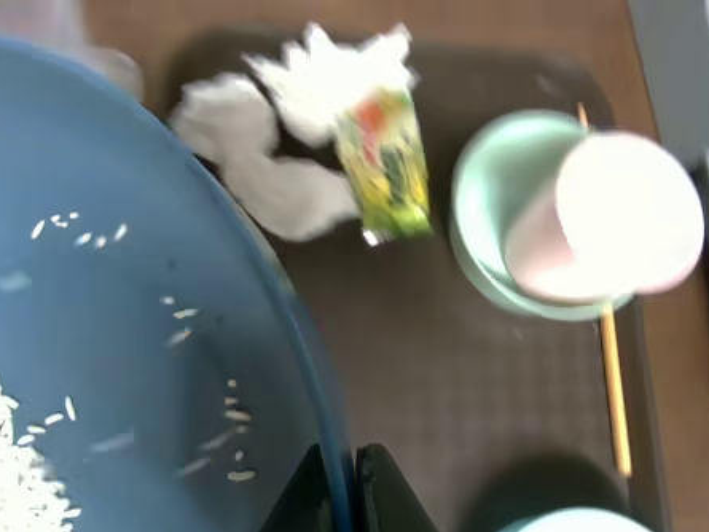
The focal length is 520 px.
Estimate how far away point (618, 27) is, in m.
0.388
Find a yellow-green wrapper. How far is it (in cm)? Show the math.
Position in the image: (378, 128)
Edges: (369, 100), (398, 235)
Span in pixels = √((398 - 369)² + (235 - 100)²) = 138 px
Actual span ≈ 9.0 cm
Depth = focal length × actual span / span in pixels = 520 × 9.0 / 138 = 33.9 cm
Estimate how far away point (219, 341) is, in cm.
12.6
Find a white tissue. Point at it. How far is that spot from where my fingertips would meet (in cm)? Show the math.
Where the fingertips would meet: pixel (336, 471), depth ≈ 9.5 cm
White tissue: pixel (293, 196), depth ≈ 30.4 cm
Ahead = object depth - fingertip depth = 30.4 - 9.5 = 20.9 cm
Right of the fingertips ≈ -2.7 cm
Down from the fingertips ≈ -8.8 cm
Total distance = √(ahead² + right² + down²) = √(20.9² + (-2.7)² + (-8.8)²) = 22.8 cm
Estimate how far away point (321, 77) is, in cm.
31.4
